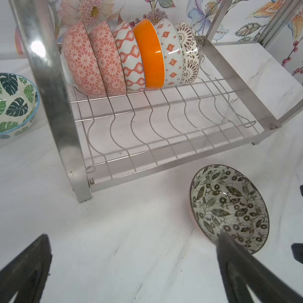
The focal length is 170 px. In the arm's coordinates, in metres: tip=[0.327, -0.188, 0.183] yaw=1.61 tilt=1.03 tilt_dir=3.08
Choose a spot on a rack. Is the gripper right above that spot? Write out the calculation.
Rack: at (49, 105)
Spot straight below the gripper: (114, 253)
Error right in the image ≈ -0.067 m
Error up in the image ≈ 0.088 m
Image right, in the arm's axes = (cos(yaw), sin(yaw)) = (cos(1.61), sin(1.61)) = (-0.039, 0.999)
Image up, in the arm's axes = (-sin(yaw), cos(yaw)) = (-0.999, -0.039)
Move = error right × image right + error up × image up = -0.067 × (-0.039, 0.999) + 0.088 × (-0.999, -0.039) = (-0.085, -0.070) m
Target = tip + move = (0.327, -0.188) + (-0.085, -0.070) = (0.242, -0.258) m
Length of the move = √((-0.085)² + (-0.070)²) = 0.110 m
Lined up (within 0.02 m)? 0.110 ≥ 0.02, so no
